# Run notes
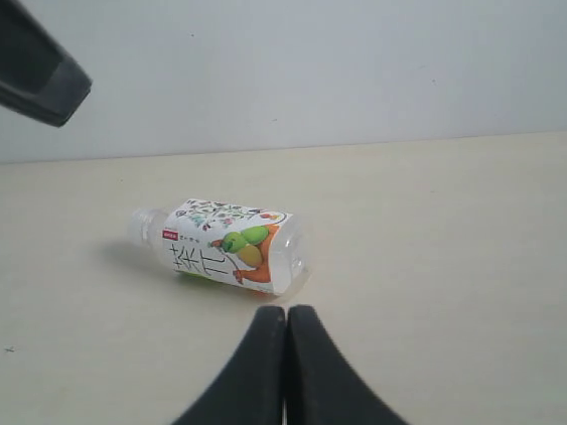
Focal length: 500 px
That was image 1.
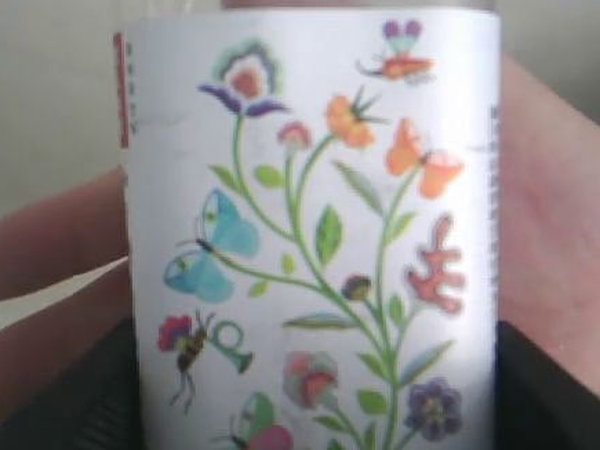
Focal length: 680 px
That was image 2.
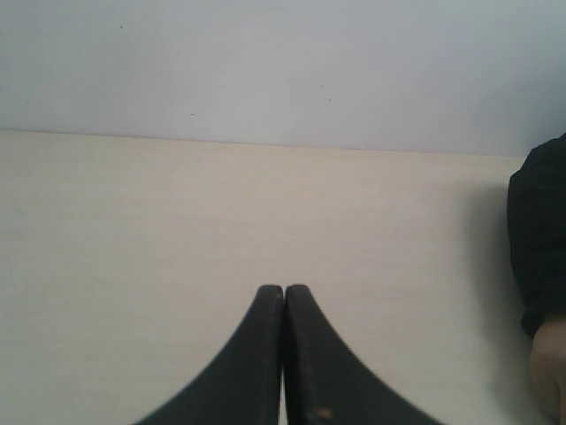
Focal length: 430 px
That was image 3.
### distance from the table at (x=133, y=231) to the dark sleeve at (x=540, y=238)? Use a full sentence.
Between the table at (x=133, y=231) and the dark sleeve at (x=540, y=238), the distance is 407 mm.

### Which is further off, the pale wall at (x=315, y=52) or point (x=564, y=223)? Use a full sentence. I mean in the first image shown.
Of the pale wall at (x=315, y=52) and point (x=564, y=223), the one farther from the camera is the pale wall at (x=315, y=52).

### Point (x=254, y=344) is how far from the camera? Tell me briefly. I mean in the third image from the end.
Point (x=254, y=344) is at a depth of 96 mm.

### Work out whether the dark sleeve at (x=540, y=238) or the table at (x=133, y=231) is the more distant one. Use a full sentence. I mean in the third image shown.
From the camera's viewpoint, the farther of the dark sleeve at (x=540, y=238) and the table at (x=133, y=231) is the table.

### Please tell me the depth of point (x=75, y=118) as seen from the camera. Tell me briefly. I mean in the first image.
From the lens, point (x=75, y=118) is about 695 mm away.

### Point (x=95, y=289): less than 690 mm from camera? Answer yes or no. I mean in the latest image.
Yes.

